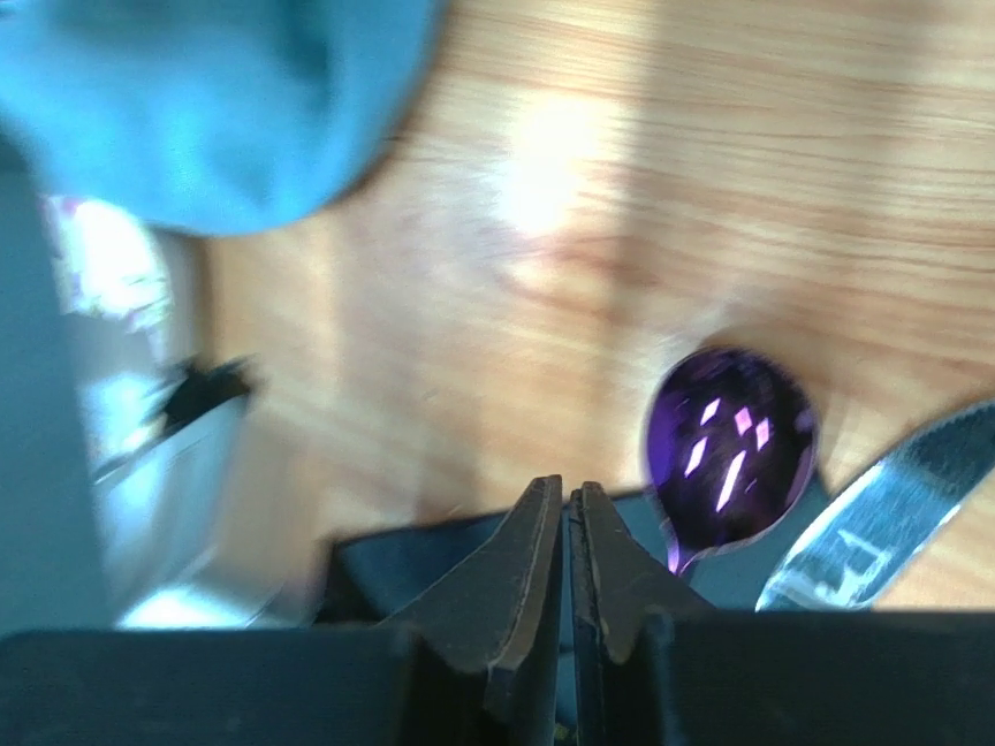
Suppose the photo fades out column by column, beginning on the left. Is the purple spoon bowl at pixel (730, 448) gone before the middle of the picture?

no

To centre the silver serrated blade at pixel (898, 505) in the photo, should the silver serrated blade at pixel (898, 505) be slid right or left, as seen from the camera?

left

